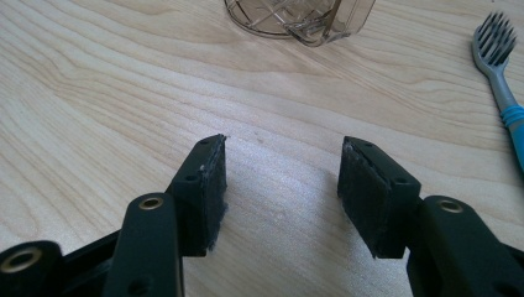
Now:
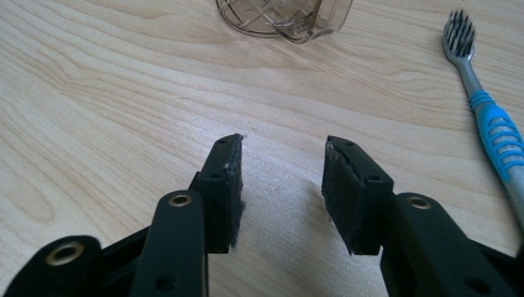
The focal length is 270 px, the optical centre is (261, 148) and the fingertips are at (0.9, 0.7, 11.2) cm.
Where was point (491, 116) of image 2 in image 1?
out of view
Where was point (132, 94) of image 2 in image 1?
[130, 98]
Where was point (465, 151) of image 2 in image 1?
[495, 173]
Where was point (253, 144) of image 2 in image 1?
[259, 156]
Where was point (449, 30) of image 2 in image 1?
[484, 34]
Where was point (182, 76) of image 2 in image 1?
[184, 78]
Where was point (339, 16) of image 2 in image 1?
[358, 18]
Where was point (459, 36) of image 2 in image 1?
[497, 42]
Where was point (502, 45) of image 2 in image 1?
out of view
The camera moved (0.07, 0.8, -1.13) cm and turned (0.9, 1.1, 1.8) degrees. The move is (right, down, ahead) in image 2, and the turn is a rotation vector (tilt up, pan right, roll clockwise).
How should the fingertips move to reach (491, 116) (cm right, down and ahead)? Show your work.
Same point in image 1: out of view, so can't triangulate
Depth by eye ≈ 12.2 cm
Right of the camera = (x − centre x) × depth / focal length = (491 − 261) × 12.2 / 270 = 10.4 cm
Down from the camera = (y − centre y) × depth / focal length = (116 − 148) × 12.2 / 270 = -1.4 cm
From the fingertips = (right, down, depth) − fingertips = (10.4, -1.4, 12.2) − (0.9, 0.7, 11.2) = (9.5, -2.1, 1.0) cm
Between the fingers? no
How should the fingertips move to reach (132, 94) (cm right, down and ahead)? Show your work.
Same point in image 1: (130, 98)
Lens distortion: small
With the camera's turn undone = (130, 98) rotated by (-0.9, -1.1, -1.8) degrees = (122, 106)
Parallax in y = 106 − 94 = 12 px
Pixels from centre = 106 − 148 = -42 px
Depth = (focal length × move down − pixels from centre × move ahead) / parallax = (270 × 0.8 − (-42) × (-1.13)) / 12 = (216 − 47.46) / 12 = 168.54 / 12 = 14.0 cm
Right of the camera = (x − centre x) × depth / focal length = (132 − 261) × 14.0 / 270 = -6.7 cm
Down from the camera = (y − centre y) × depth / focal length = (94 − 148) × 14.0 / 270 = -2.8 cm
From the fingertips = (right, down, depth) − fingertips = (-6.7, -2.8, 14.0) − (0.9, 0.7, 11.2) = (-7.6, -3.5, 2.8) cm
Between the fingers? no
